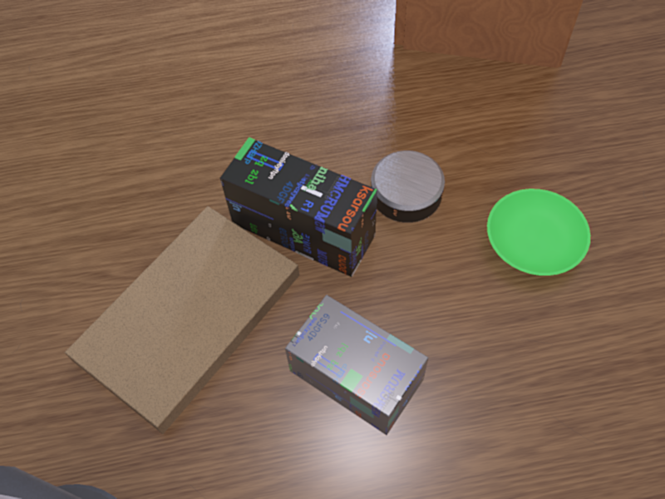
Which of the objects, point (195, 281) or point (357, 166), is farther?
point (357, 166)

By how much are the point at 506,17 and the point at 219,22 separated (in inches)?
15.60

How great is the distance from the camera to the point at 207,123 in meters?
0.936

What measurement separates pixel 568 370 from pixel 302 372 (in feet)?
0.904

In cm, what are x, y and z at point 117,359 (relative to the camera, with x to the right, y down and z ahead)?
(-22.1, 11.3, 74.9)

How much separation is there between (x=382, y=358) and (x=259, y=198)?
213mm

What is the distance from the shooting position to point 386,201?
32.61 inches

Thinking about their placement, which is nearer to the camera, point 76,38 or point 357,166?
point 357,166

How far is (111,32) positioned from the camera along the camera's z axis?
1024 mm

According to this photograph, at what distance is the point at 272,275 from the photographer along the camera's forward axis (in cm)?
79.3

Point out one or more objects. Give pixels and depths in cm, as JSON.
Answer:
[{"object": "box", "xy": [184, 318], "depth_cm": 77.1}]

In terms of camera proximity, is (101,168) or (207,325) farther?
(101,168)

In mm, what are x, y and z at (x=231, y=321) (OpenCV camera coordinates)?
(-106, 76, 767)

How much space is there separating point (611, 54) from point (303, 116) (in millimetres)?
423

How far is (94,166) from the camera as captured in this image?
2.975 feet

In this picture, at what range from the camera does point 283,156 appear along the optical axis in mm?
787

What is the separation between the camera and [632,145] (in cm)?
89.9

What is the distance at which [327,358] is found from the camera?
0.702m
